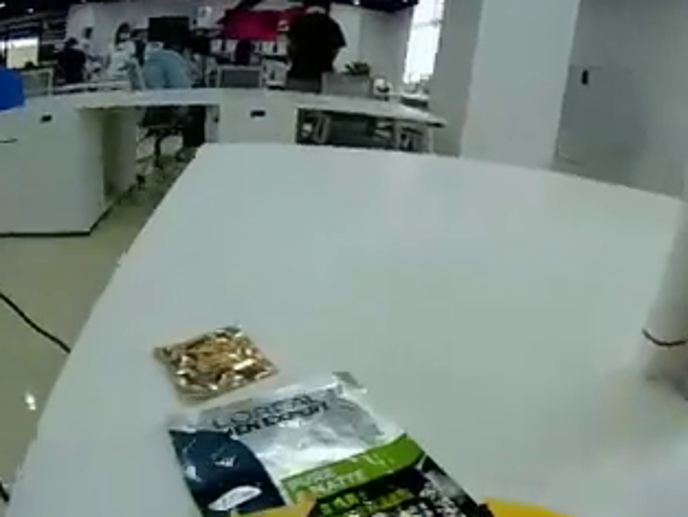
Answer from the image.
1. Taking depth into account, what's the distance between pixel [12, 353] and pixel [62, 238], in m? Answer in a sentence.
distance from pixel [12, 353] to pixel [62, 238] is roughly 1.033 metres
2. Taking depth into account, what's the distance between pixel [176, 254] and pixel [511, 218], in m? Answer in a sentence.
distance from pixel [176, 254] to pixel [511, 218] is roughly 0.473 metres
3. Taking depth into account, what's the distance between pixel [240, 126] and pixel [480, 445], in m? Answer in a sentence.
distance from pixel [240, 126] to pixel [480, 445] is roughly 2.241 metres
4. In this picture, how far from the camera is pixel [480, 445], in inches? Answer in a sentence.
The z-distance from the camera to pixel [480, 445] is 9.0 inches.
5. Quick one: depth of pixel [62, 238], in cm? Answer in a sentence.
Relative to the camera, pixel [62, 238] sits at a depth of 218.6 centimetres.
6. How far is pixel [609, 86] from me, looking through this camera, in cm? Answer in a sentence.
Pixel [609, 86] sits 294.9 centimetres from the camera.
